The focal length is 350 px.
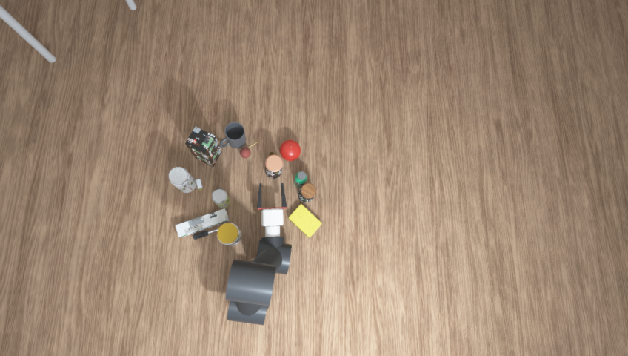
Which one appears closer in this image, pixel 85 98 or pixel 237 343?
pixel 237 343

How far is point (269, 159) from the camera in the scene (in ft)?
4.17

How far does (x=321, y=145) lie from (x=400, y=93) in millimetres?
442

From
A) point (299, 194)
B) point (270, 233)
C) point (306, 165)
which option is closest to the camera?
point (270, 233)

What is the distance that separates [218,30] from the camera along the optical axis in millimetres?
1490

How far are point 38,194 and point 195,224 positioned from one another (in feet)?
1.87

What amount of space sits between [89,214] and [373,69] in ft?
4.20

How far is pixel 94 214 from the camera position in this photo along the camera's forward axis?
1262 millimetres

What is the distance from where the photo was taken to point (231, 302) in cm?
106.4

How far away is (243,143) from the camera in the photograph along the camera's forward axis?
1.37 metres

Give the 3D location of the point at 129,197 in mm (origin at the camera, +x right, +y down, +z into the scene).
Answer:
(-685, 73, 1292)

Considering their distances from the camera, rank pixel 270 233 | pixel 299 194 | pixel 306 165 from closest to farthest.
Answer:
pixel 270 233 < pixel 299 194 < pixel 306 165

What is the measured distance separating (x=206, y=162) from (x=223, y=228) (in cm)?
30.3

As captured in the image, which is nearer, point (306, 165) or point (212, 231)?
point (212, 231)

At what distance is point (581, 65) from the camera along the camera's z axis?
1.72 meters

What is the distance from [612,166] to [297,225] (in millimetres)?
1504

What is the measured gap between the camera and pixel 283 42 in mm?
1521

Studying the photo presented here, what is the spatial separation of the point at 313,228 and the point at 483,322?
771 mm

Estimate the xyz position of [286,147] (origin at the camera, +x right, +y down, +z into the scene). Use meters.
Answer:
(-0.104, -0.119, 1.340)

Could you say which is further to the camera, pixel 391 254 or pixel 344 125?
pixel 344 125

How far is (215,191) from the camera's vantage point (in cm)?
120.8

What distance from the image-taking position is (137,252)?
1254 mm

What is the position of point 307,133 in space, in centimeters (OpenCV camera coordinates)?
(-2.6, -18.6, 144.5)
